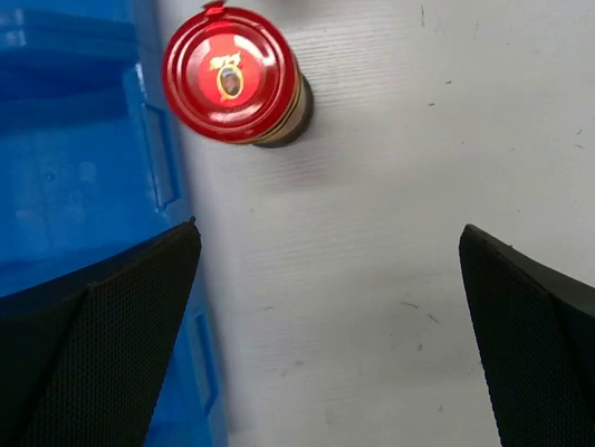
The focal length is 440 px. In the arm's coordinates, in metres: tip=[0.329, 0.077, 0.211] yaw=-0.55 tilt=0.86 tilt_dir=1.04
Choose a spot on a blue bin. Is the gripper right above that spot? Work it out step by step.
Blue bin: at (86, 183)
Where the gripper would land: (343, 198)
Error right in the image ≈ -0.207 m
Error up in the image ≈ 0.010 m
Image right, in the arm's axes = (cos(yaw), sin(yaw)) = (cos(-0.55), sin(-0.55)) = (0.853, -0.523)
Image up, in the arm's axes = (-sin(yaw), cos(yaw)) = (0.523, 0.853)
Move = error right · image right + error up · image up = -0.207 · (0.853, -0.523) + 0.010 · (0.523, 0.853) = (-0.171, 0.117) m
New position = tip + move = (0.329, 0.077) + (-0.171, 0.117) = (0.158, 0.194) m
Length of the move = √((-0.171)² + 0.117²) = 0.207 m
Lined up (within 0.02 m)? 0.207 ≥ 0.02, so no
